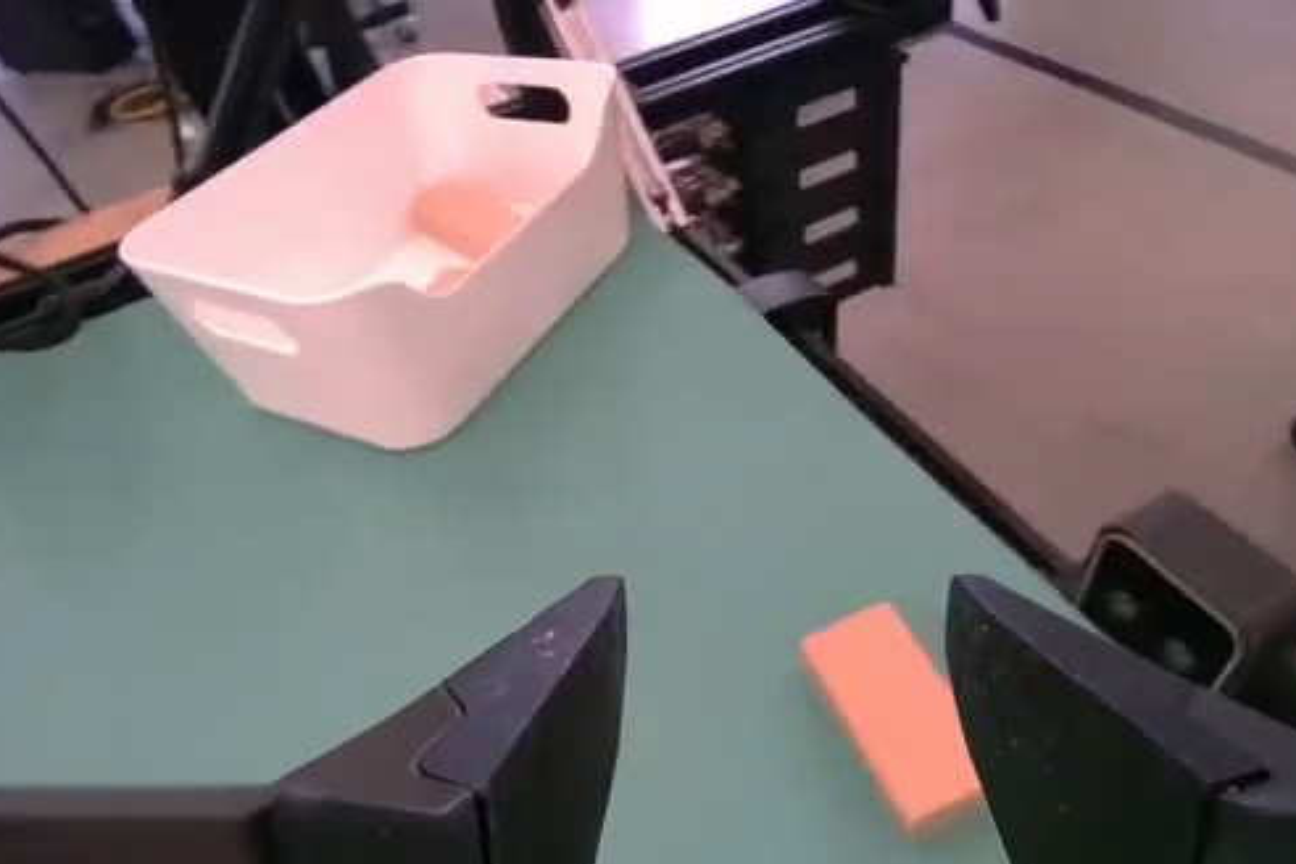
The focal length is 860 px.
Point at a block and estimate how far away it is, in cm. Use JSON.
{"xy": [894, 712], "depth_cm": 23.1}
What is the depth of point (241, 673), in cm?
28.5
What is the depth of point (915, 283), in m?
1.904
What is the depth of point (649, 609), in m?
0.284
